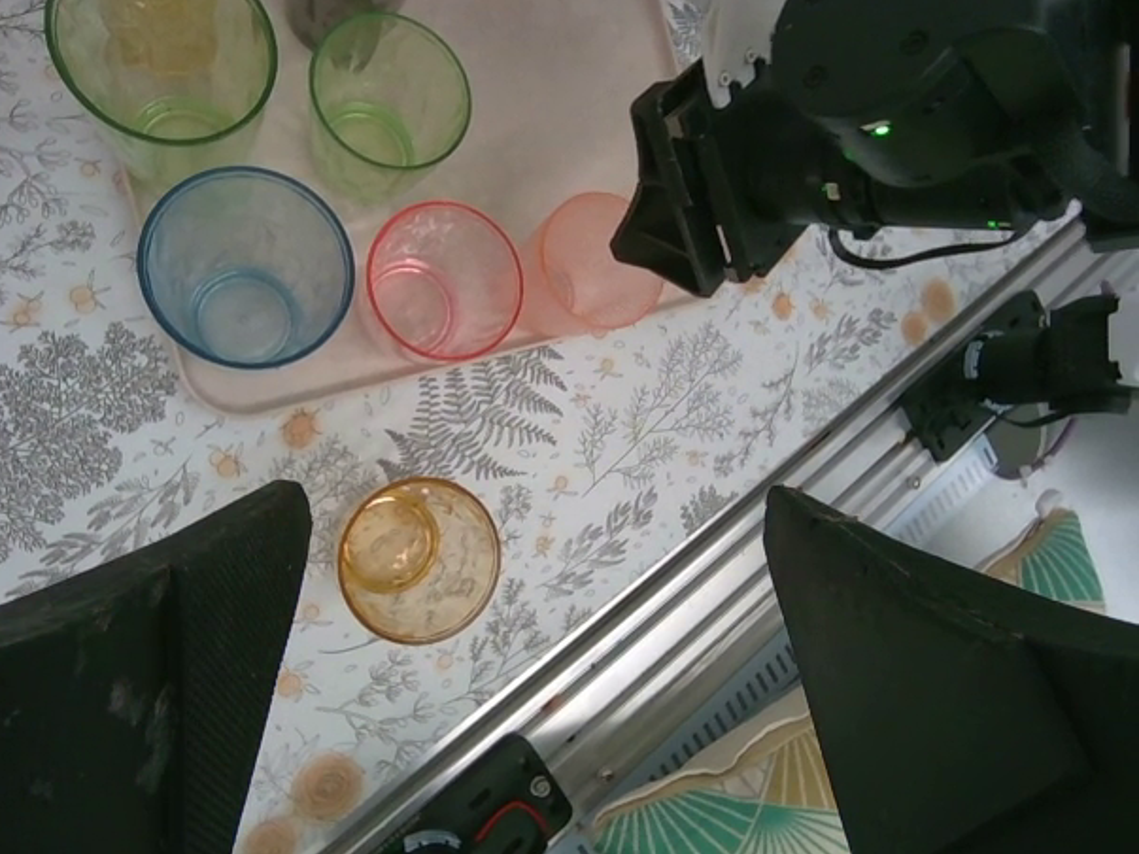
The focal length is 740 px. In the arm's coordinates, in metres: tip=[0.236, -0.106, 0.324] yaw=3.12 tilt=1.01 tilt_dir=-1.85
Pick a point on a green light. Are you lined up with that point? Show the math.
Green light: pixel (879, 131)
Spot straight below the gripper: (345, 480)
Error right in the picture: about 0.111 m
Error up in the picture: about 0.102 m
Picture right, in the arm's axes = (cos(yaw), sin(yaw)) = (cos(3.12), sin(3.12)) = (-1.000, 0.022)
Picture up, in the arm's axes = (-sin(yaw), cos(yaw)) = (-0.022, -1.000)
Move = error right * picture right + error up * picture up = 0.111 * (-1.000, 0.022) + 0.102 * (-0.022, -1.000) = (-0.113, -0.100) m
Target = tip + move = (0.236, -0.106) + (-0.113, -0.100) = (0.123, -0.206) m
Distance to move = sqrt((-0.113)^2 + (-0.100)^2) = 0.151 m
Lined up (within 0.02 m)? 0.151 >= 0.02, so no
